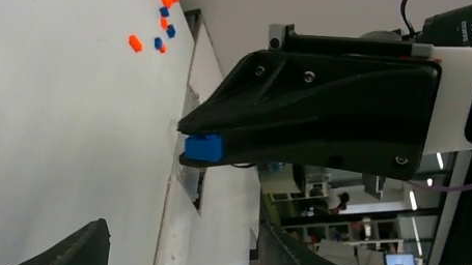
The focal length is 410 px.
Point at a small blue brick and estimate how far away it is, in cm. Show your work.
Location: (201, 148)
Opposite edges: (185, 148), (222, 148)
Apparent span = 222 − 185 = 37 px
Physical span ≈ 1.8 cm
Depth = focal length × physical span ÷ apparent span = 410 × 1.8 ÷ 37 = 19.9 cm
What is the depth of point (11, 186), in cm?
31.3
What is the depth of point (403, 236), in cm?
354.9
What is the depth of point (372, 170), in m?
0.22
